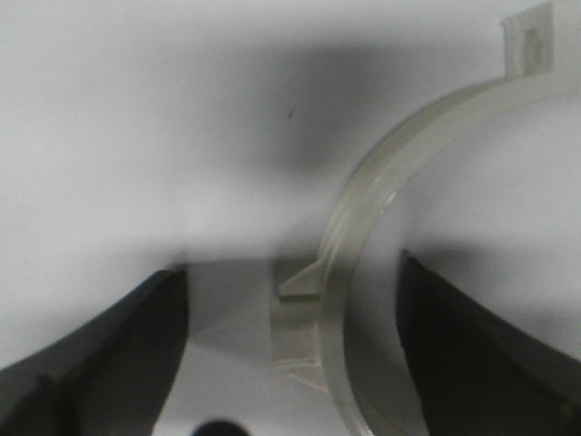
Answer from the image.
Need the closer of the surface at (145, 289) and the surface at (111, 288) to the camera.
surface at (145, 289)
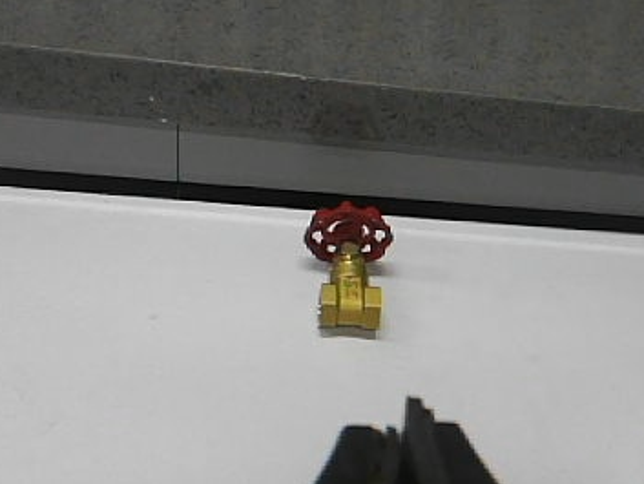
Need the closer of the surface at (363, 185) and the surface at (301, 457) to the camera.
surface at (301, 457)
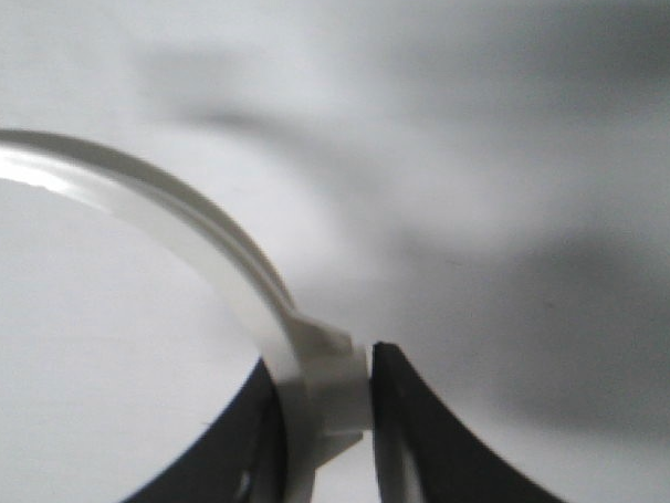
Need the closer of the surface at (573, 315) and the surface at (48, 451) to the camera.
surface at (573, 315)
